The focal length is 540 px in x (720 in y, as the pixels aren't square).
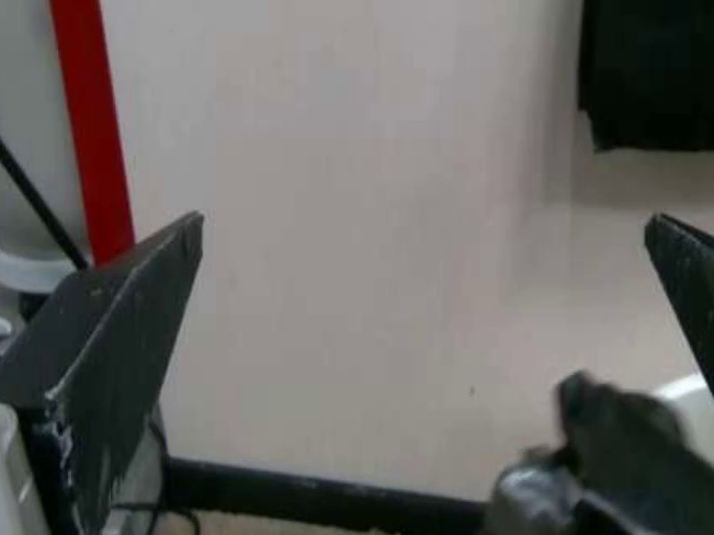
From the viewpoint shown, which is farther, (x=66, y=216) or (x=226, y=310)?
(x=66, y=216)

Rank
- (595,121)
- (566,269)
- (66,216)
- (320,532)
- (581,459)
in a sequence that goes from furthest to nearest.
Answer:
(66,216), (320,532), (566,269), (595,121), (581,459)

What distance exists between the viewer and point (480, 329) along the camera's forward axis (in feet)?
1.771

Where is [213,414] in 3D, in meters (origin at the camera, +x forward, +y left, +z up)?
(0.648, 0.168, -0.130)

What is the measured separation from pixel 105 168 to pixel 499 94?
20.25 inches

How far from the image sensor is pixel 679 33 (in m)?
0.349

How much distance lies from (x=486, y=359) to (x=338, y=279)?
16.4cm

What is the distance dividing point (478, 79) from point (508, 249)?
0.415ft

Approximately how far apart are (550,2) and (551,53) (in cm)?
3.1

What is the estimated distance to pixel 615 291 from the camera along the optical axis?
0.498 meters

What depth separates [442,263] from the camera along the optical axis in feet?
1.707

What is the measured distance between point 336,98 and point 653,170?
0.282 m

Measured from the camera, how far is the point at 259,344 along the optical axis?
59.7cm

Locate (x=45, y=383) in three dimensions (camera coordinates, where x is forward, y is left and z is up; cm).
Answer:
(7.7, 4.4, -1.2)

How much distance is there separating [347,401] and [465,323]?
152mm

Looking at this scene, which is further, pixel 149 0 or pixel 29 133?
pixel 29 133

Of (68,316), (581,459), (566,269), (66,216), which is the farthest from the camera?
(66,216)

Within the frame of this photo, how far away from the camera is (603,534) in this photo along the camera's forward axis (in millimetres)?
262

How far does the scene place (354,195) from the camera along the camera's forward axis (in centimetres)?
51.2

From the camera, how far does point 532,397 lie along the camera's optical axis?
559mm

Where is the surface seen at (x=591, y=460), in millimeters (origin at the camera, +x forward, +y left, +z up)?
(272, -119, -73)

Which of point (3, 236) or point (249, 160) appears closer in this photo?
point (249, 160)

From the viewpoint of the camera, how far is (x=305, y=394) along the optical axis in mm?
612
